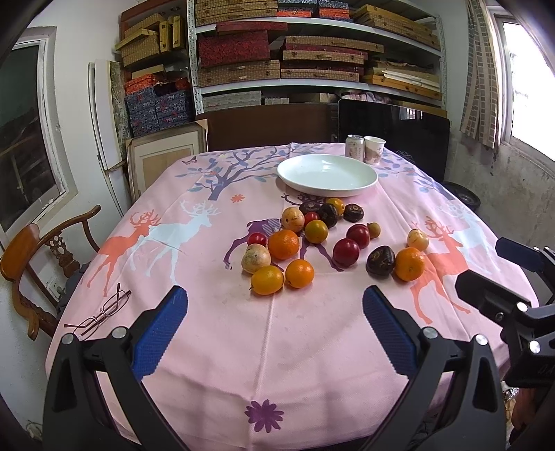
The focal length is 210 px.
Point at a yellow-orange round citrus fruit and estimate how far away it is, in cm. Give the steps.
Location: (299, 273)
Edges: (285, 273), (314, 273)
Size in pixels = 314 - 285 = 29 px
Physical size ≈ 3.7 cm
Distance from the camera = focal length · physical size / size in pixels = 210 · 3.7 / 29 = 26.8 cm
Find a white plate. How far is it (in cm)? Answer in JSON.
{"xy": [326, 176], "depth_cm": 55.0}
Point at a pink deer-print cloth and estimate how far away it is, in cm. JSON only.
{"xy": [291, 368], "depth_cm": 17.8}
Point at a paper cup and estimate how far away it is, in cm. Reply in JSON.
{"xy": [374, 144], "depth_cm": 58.6}
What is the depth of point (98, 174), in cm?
102.8
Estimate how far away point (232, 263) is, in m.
0.311
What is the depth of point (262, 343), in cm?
20.5
